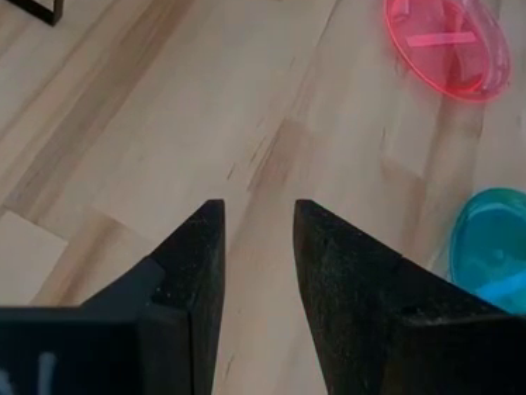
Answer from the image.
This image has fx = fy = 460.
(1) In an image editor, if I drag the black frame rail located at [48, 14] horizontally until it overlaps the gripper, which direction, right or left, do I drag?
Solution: right
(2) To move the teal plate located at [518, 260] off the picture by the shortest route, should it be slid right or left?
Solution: right
